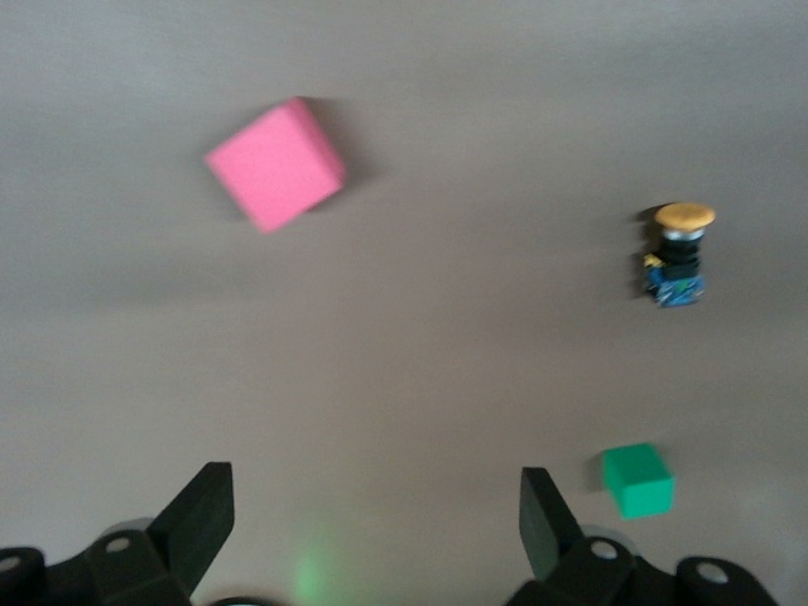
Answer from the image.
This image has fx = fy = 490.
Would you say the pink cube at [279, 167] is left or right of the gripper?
left
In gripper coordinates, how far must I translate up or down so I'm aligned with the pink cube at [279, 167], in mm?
up 137
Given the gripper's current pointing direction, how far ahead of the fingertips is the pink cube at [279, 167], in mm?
150
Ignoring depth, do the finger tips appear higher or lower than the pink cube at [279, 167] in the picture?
lower
